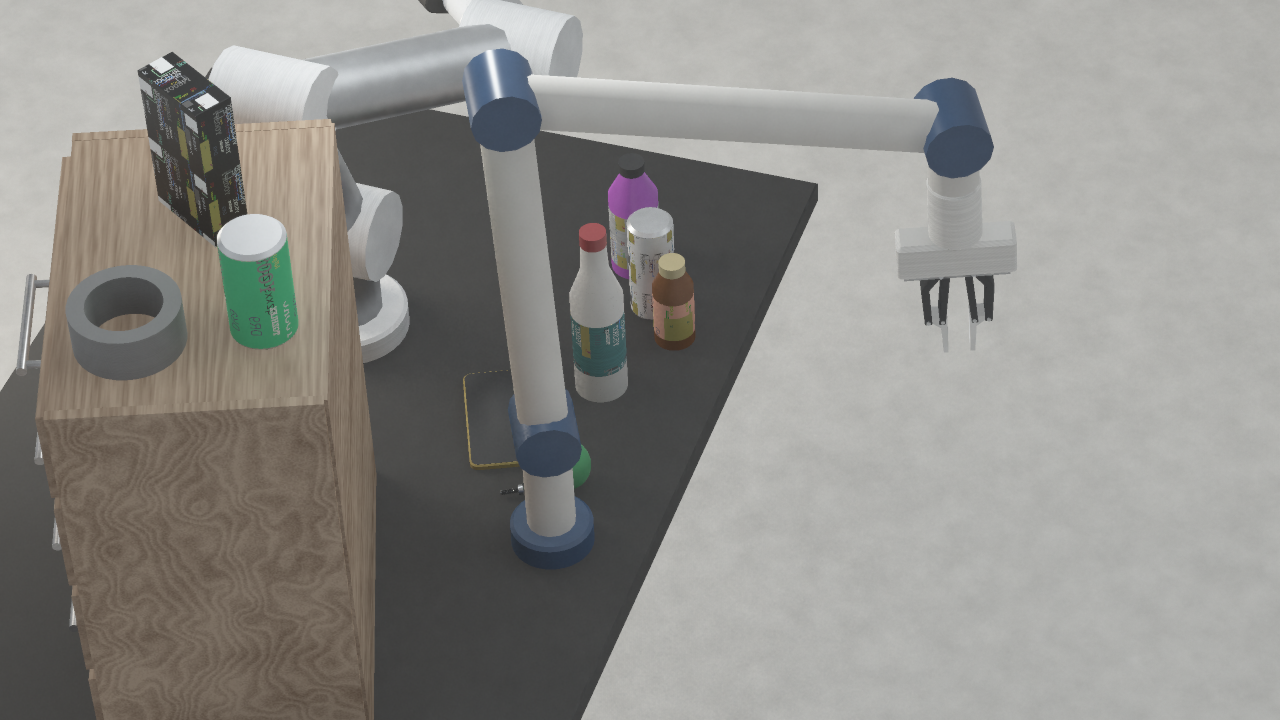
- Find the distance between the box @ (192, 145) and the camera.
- I'd say 3.69 m.
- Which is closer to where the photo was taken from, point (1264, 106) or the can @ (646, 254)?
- The can @ (646, 254) sits closer.
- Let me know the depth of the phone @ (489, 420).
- It's 4.29 m away.
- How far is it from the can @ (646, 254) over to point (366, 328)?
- ~0.33 m
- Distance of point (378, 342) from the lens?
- It's roughly 4.36 m from the lens.
